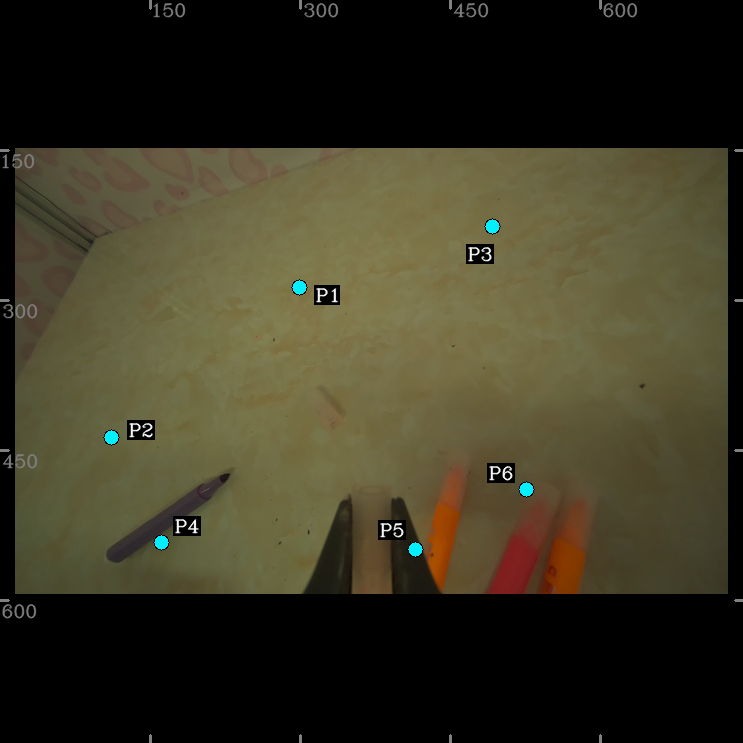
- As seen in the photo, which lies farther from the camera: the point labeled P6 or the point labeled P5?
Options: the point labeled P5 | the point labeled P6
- the point labeled P6
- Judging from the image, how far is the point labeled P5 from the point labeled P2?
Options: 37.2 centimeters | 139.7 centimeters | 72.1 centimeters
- 37.2 centimeters
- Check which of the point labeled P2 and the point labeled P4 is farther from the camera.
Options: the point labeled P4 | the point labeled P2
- the point labeled P2
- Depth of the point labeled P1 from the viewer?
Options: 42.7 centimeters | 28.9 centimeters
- 28.9 centimeters
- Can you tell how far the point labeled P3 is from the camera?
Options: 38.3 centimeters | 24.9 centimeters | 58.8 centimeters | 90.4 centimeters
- 24.9 centimeters
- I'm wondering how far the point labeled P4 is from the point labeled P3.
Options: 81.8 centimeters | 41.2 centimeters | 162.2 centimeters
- 41.2 centimeters
